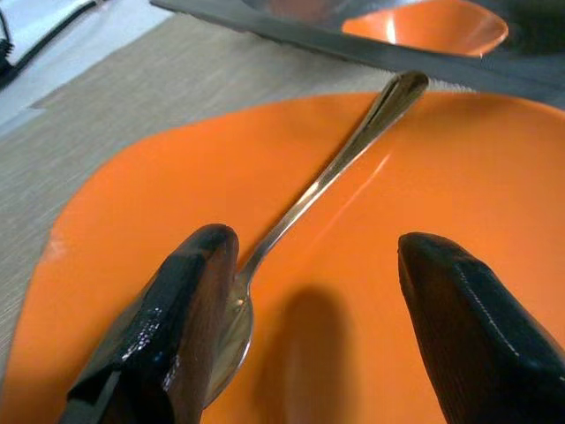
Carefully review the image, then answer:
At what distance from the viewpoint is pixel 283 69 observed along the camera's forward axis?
9.30 inches

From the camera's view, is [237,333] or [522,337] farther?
[237,333]

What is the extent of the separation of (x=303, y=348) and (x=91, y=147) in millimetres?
187

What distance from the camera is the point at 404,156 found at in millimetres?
162

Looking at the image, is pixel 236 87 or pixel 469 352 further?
pixel 236 87

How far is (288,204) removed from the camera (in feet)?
0.528

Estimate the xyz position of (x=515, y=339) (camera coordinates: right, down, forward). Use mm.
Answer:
(39, 21, 59)

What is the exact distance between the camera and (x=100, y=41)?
12.50 inches

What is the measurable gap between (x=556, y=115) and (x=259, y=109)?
5.32 inches

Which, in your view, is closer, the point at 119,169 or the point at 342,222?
the point at 342,222

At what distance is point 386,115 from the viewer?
169 millimetres

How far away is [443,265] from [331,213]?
7.9 centimetres

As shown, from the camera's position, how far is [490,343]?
6.1 centimetres

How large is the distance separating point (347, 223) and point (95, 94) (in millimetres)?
222

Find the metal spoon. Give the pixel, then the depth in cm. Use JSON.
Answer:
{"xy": [335, 172], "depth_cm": 16.3}

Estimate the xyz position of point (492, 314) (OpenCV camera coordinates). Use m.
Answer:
(0.038, 0.018, 0.063)

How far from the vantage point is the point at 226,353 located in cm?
11.7

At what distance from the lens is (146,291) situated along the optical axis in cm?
6.8
